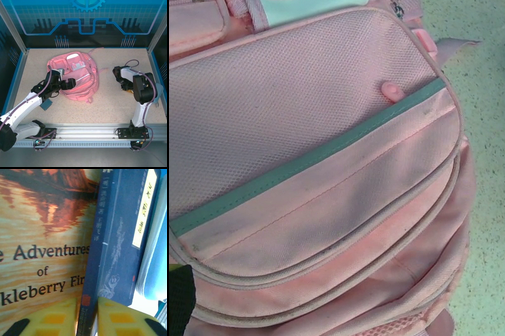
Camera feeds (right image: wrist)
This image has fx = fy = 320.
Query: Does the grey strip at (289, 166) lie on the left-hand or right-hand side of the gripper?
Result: left
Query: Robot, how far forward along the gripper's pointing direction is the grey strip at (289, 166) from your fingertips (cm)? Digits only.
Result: 11.1
